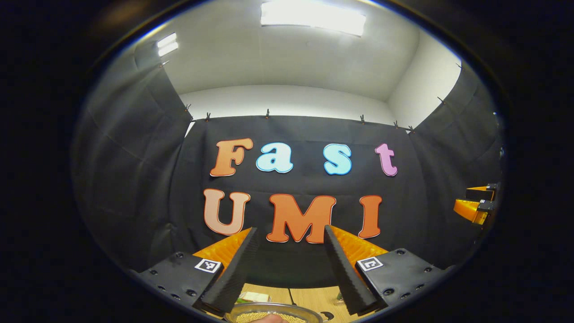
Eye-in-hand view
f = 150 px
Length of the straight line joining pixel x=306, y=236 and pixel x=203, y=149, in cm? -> approx 99.6 cm
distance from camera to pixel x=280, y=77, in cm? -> Close to 206.4 cm.
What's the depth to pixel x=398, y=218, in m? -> About 0.571 m from the camera.
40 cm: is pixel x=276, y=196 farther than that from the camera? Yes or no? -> yes
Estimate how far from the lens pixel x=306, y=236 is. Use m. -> About 0.647 m from the camera.
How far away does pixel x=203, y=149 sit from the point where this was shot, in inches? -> Around 38.9 in.
